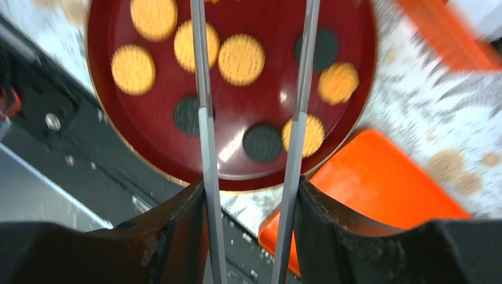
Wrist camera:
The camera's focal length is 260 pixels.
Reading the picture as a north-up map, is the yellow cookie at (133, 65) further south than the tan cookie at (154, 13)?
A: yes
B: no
A
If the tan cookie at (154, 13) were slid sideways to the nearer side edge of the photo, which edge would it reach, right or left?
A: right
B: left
B
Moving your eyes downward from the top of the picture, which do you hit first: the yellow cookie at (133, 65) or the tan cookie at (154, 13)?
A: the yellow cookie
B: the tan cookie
B
